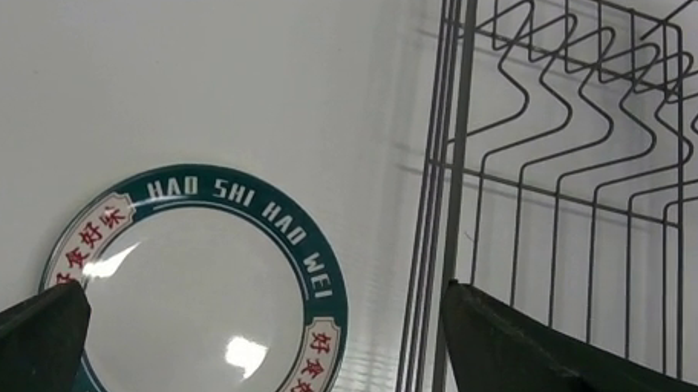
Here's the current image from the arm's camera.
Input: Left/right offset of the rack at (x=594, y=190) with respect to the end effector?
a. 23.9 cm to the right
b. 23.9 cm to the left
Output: a. 23.9 cm to the right
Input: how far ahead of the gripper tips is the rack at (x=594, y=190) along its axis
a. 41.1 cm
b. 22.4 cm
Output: b. 22.4 cm
